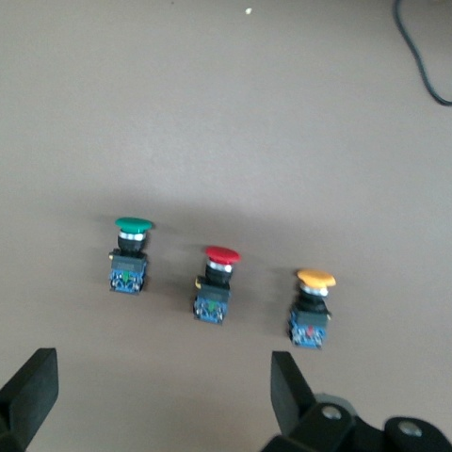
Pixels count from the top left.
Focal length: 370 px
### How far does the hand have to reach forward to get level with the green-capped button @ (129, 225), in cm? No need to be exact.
22 cm.

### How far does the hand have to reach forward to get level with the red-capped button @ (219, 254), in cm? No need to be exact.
22 cm.

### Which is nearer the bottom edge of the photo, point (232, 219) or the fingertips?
The fingertips.

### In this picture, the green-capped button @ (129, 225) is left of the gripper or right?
Left.

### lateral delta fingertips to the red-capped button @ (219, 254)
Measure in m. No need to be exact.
0.04 m to the right.

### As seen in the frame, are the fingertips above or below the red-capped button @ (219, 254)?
Below.

